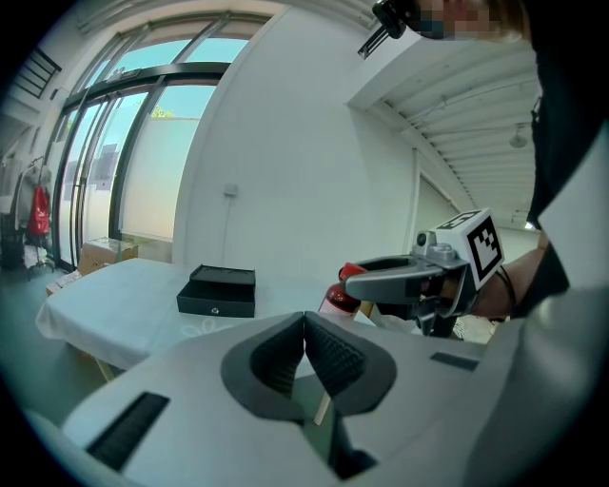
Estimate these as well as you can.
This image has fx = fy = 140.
Operator: Which would the camera see as farther away: the box at 216,291 or the spot at 319,242?
Robot: The farther one is the spot at 319,242.
Operator: camera to the spot at 399,199 distance pls
(Unit: cm) Round it.
Robot: Roughly 146 cm.
Operator: What depth would a depth sensor at the camera report for the spot at 267,204, in cm? Round it.
Robot: Maybe 102 cm.
Operator: Please tell me the depth of the spot at 340,267 as seen from the camera. (Unit: cm) Round it.
Robot: About 129 cm.
Operator: Give me the range from the camera to the spot at 276,239. (Unit: cm) Round it.
Robot: Maybe 107 cm.
Operator: Estimate the depth separation of the spot at 321,146 relative to the spot at 197,141. (Unit: cm) Round it.
Robot: 31 cm more distance.
